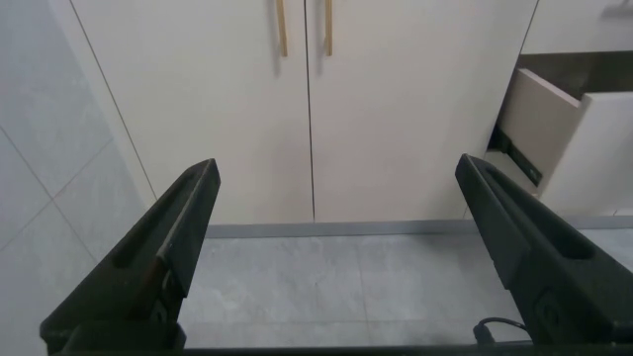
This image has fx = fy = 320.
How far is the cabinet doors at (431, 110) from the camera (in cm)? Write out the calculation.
Physical size: about 40.7 cm
Edges: (311, 110), (497, 110)
Apparent size = 497 - 311 = 186 px
Depth = focal length * physical size / apparent size = 320 * 40.7 / 186 = 70.0 cm
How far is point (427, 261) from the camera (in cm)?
94.2
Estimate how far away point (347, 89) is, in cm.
67.1
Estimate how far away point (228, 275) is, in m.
0.94
